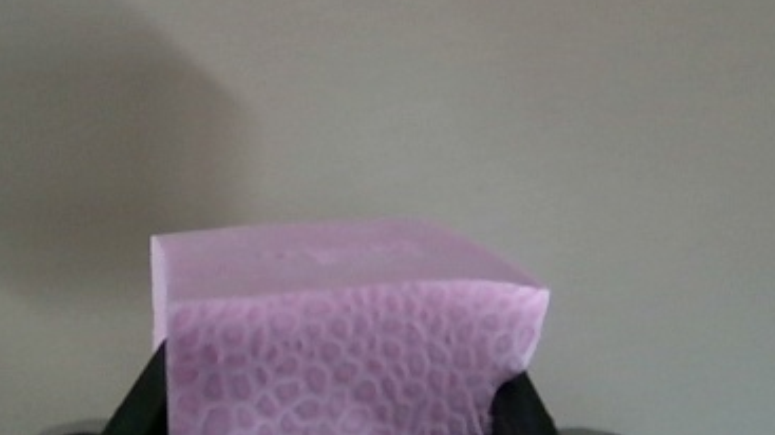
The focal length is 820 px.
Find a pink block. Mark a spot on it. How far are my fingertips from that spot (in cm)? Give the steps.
Where the fingertips would meet: at (339, 411), depth ≈ 16.4 cm
Pink block: at (345, 351), depth ≈ 13.0 cm
Forward = object depth − fingertip depth = 13.0 − 16.4 = -3.4 cm
Right of the fingertips ≈ 0.3 cm
Down from the fingertips ≈ -2.3 cm
Straight-line distance = √(forward² + right² + down²) = √((-3.4)² + 0.3² + (-2.3)²) = 4.1 cm
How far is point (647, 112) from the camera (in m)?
0.30
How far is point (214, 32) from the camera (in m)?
0.25
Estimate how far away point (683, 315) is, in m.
0.32
